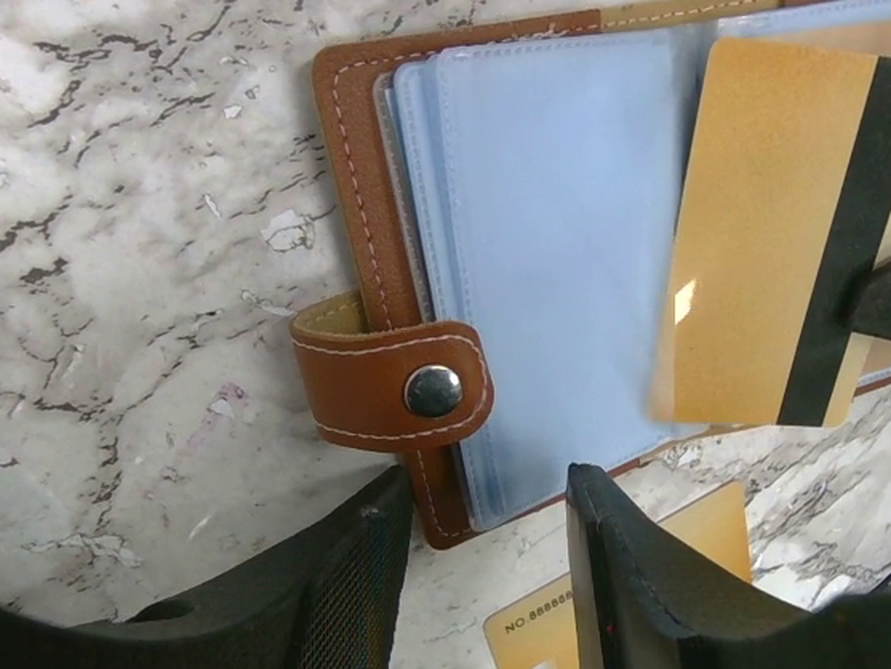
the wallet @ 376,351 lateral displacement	0.016 meters to the left
